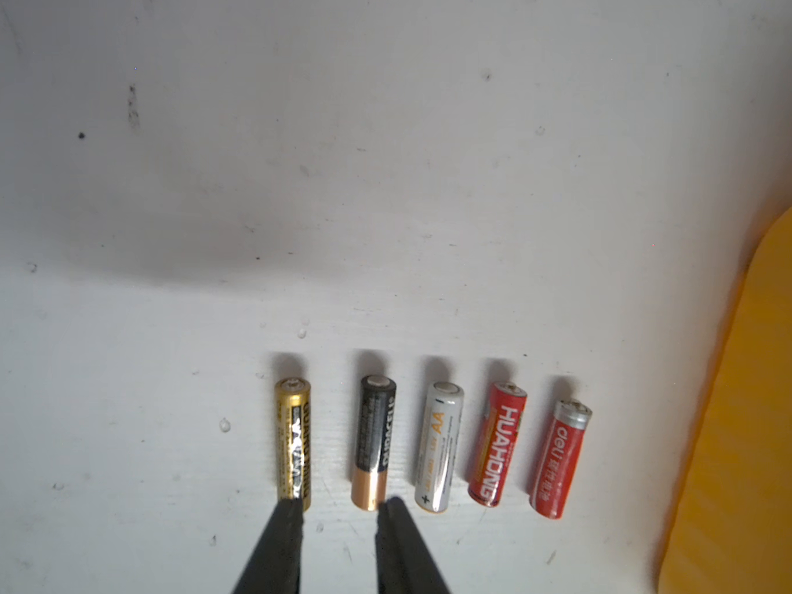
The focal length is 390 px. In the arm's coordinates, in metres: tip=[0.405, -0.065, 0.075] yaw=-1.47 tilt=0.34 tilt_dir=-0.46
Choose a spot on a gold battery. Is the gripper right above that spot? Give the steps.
Gold battery: pixel (292, 390)
Going straight down, the gripper lands at: (315, 401)
Error right in the picture ≈ -0.009 m
Error up in the picture ≈ 0.010 m
Picture right, in the arm's axes = (cos(yaw), sin(yaw)) = (cos(-1.47), sin(-1.47)) = (0.101, -0.995)
Picture up, in the arm's axes = (-sin(yaw), cos(yaw)) = (0.995, 0.101)
Move = error right × picture right + error up × picture up = -0.009 × (0.101, -0.995) + 0.010 × (0.995, 0.101) = (0.009, 0.010) m
Goal = tip + move = (0.405, -0.065) + (0.009, 0.010) = (0.414, -0.055) m
Length of the move = √(0.009² + 0.010²) = 0.013 m
Lined up (within 0.02 m)? 0.013 < 0.02, so yes
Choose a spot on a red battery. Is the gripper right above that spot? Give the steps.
Red battery: pixel (505, 394)
Going straight down, the gripper lands at: (315, 401)
Error right in the picture ≈ 0.074 m
Error up in the picture ≈ 0.002 m
Picture right, in the arm's axes = (cos(yaw), sin(yaw)) = (cos(-1.47), sin(-1.47)) = (0.101, -0.995)
Picture up, in the arm's axes = (-sin(yaw), cos(yaw)) = (0.995, 0.101)
Move = error right × picture right + error up × picture up = 0.074 × (0.101, -0.995) + 0.002 × (0.995, 0.101) = (0.009, -0.073) m
Goal = tip + move = (0.405, -0.065) + (0.009, -0.073) = (0.414, -0.138) m
Length of the move = √(0.009² + (-0.073)²) = 0.074 m
Lined up (within 0.02 m)? 0.074 ≥ 0.02, so no
